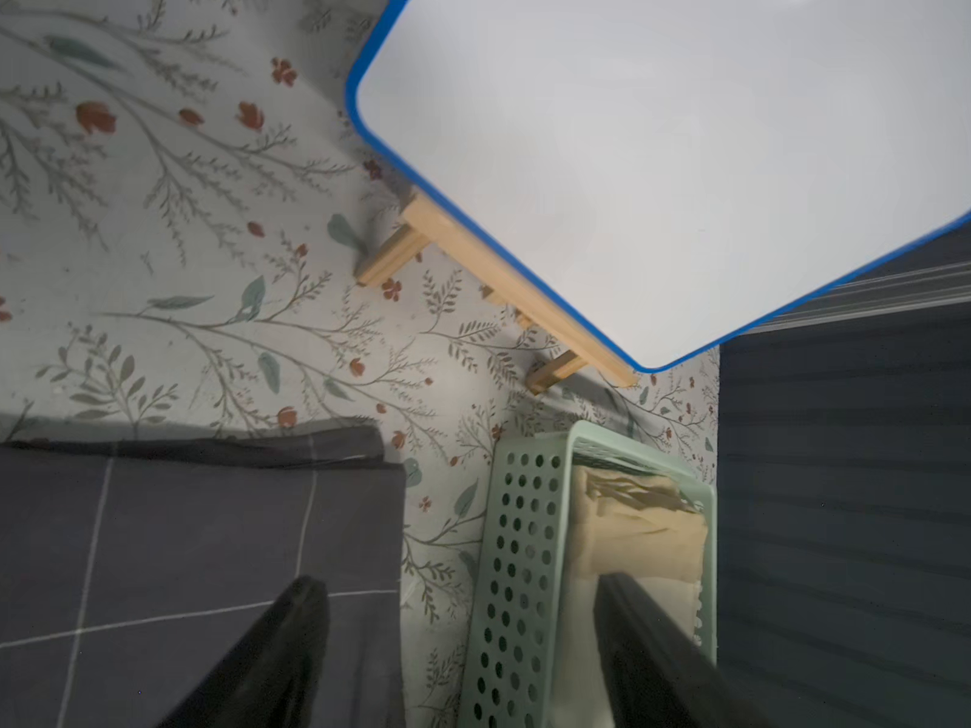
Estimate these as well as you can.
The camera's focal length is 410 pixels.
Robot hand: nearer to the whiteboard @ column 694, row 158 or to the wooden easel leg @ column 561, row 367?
The whiteboard.
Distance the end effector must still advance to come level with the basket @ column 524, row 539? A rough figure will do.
~142 mm.
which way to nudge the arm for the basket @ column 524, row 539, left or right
Right.
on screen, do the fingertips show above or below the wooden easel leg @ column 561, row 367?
Below.
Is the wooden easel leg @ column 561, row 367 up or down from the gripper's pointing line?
Down.
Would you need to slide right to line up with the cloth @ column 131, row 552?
Nope.
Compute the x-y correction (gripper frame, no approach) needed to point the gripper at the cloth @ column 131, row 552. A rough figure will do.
144 mm to the left, then 63 mm down.
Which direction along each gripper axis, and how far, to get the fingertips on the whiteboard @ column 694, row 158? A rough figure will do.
121 mm to the right, then 82 mm up, then 167 mm forward.
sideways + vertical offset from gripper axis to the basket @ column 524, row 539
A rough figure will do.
48 mm to the right, then 146 mm down.
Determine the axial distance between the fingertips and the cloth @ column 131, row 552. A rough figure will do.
~63 mm.
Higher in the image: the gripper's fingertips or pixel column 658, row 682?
The gripper's fingertips.
